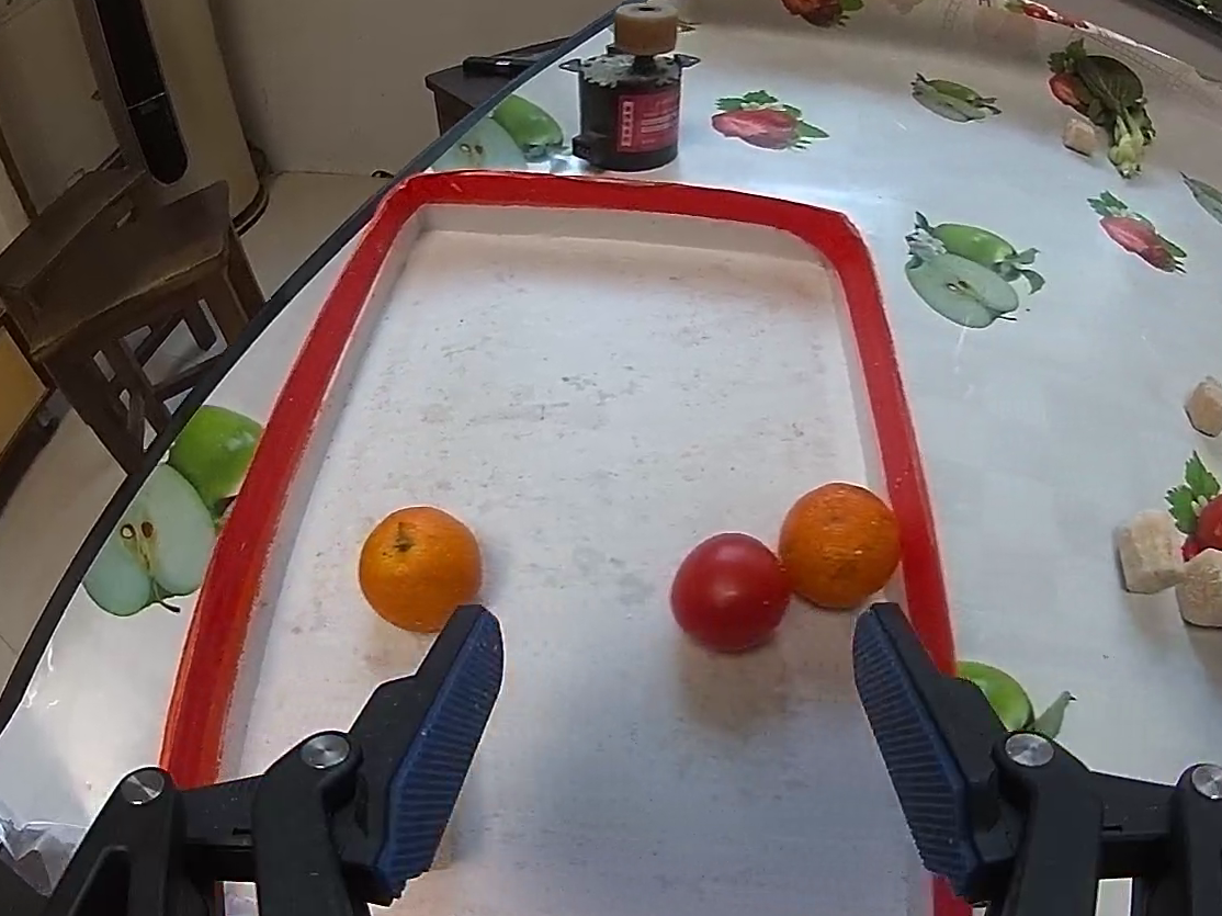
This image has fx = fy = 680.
To put the red tomato at column 731, row 584 at the red-rimmed white tray at column 602, row 371, which way in the frame must it move? Answer with up or down.
up
Given a maximum jaw aperture of 0.5 inches, is the red tomato at column 731, row 584 too wide to be grasped between the jaws?
yes
